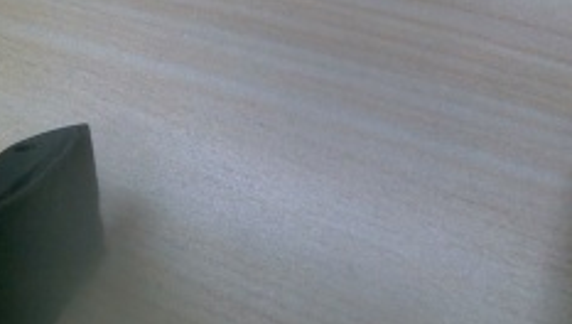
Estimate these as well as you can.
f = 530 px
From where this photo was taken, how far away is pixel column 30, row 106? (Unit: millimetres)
110mm.
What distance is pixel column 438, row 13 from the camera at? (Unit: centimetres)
11.5cm.
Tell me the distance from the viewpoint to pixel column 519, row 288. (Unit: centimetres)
9.4cm.
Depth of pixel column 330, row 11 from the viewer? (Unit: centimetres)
11.6cm.
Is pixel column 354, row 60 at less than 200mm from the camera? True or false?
True.
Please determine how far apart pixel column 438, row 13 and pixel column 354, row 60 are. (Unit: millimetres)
23mm.
